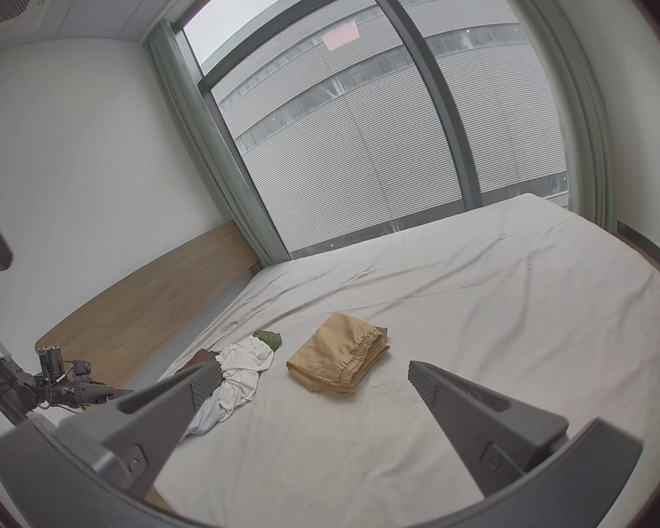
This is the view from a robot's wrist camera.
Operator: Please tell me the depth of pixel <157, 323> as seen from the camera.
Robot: ~83.0 cm
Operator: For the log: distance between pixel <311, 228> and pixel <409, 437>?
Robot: ~136.8 cm
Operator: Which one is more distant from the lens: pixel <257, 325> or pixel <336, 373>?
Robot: pixel <257, 325>
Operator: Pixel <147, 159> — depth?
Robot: ~94.7 cm
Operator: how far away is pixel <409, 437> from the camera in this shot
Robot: ~29.6 cm
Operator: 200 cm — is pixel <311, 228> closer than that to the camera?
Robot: yes
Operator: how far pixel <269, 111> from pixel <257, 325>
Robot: ~137.7 cm
